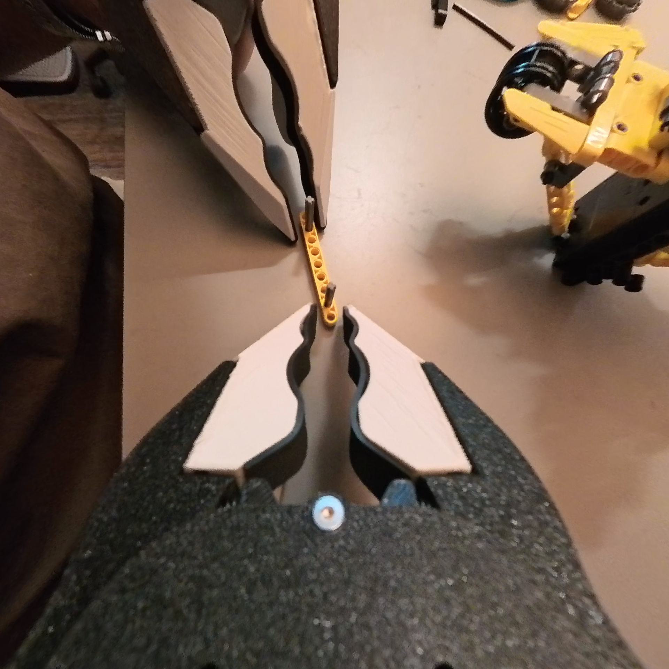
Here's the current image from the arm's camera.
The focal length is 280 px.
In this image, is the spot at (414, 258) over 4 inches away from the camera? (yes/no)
yes
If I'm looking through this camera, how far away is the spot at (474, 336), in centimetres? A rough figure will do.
The camera sees the spot at (474, 336) at a depth of 17 centimetres.
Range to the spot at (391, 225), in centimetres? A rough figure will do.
The depth of the spot at (391, 225) is 18 centimetres.
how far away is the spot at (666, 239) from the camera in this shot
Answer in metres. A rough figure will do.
The spot at (666, 239) sits 0.13 metres from the camera.
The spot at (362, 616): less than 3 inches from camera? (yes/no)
yes
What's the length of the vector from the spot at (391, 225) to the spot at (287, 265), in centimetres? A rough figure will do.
As the crow flies, the spot at (391, 225) to the spot at (287, 265) is 7 centimetres.
